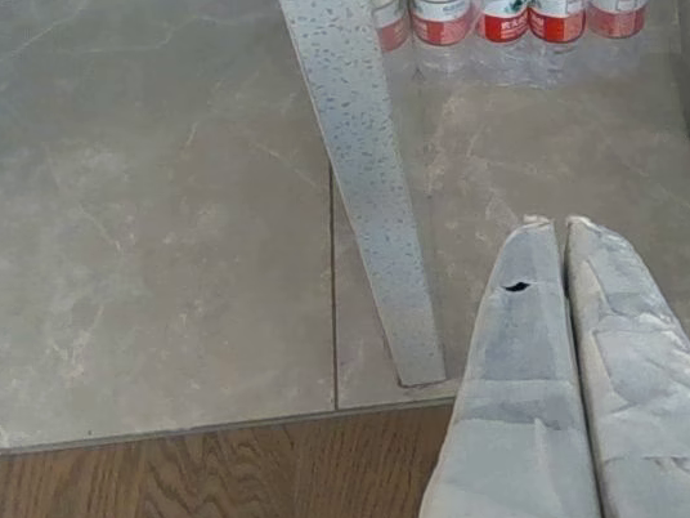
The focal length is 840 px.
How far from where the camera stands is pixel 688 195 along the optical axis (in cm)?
82.3

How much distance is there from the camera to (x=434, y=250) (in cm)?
83.2

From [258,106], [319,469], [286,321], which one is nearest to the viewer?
[319,469]

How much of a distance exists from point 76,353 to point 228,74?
0.368m

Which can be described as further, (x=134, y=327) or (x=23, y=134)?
(x=23, y=134)

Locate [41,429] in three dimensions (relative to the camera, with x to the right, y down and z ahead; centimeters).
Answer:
(-26.8, 15.4, 80.5)

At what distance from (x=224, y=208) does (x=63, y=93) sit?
0.270 metres

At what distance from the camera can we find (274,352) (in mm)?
806

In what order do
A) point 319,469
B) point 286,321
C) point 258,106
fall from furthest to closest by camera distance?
point 258,106 > point 286,321 > point 319,469

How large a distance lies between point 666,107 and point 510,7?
0.205m

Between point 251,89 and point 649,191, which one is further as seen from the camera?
point 251,89

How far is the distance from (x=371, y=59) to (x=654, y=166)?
1.704ft

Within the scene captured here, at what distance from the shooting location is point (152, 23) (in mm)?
1082

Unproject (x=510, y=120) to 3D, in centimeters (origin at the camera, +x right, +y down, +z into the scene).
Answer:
(18.1, -15.1, 91.3)

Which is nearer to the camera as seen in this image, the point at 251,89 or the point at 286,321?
the point at 286,321

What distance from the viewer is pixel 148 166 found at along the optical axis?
956mm

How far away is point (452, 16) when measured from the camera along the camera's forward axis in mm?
869

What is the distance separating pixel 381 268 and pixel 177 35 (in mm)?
588

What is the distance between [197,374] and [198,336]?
4.0cm

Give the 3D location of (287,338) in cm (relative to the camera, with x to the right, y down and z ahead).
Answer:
(-5.2, 7.5, 81.0)

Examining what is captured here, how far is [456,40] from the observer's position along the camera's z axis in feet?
2.939

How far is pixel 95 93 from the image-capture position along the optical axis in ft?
3.373

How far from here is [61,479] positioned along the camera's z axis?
0.775m
